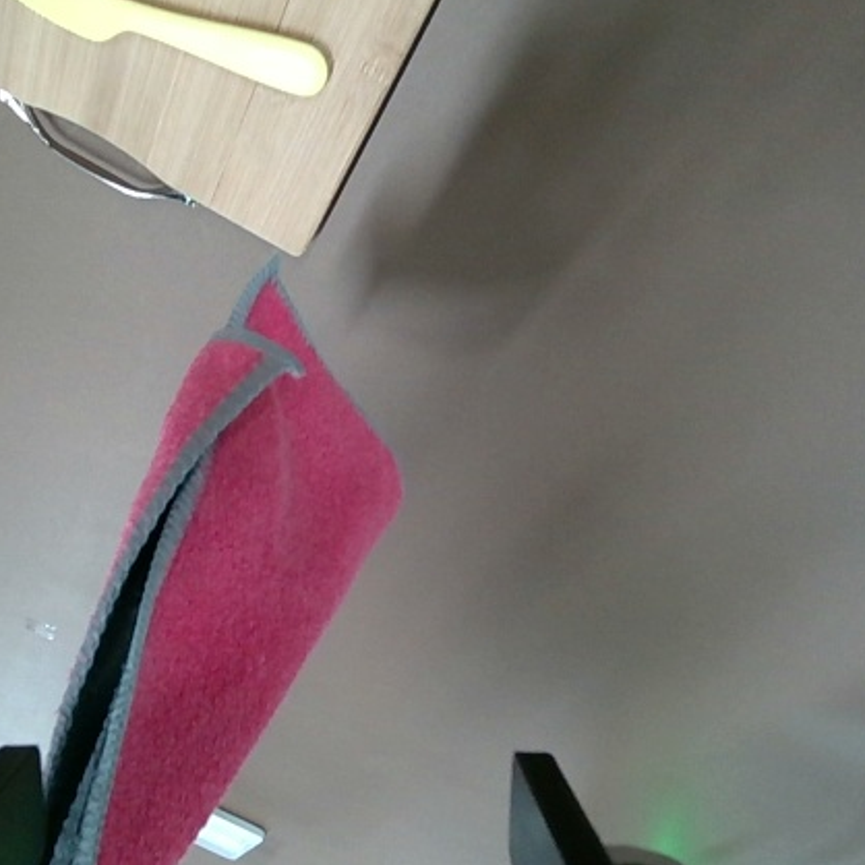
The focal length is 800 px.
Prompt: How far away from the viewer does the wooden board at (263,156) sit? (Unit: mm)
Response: 388

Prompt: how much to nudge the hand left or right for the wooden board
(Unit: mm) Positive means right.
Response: -22

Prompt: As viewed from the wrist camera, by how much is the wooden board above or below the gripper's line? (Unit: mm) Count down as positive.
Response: -187

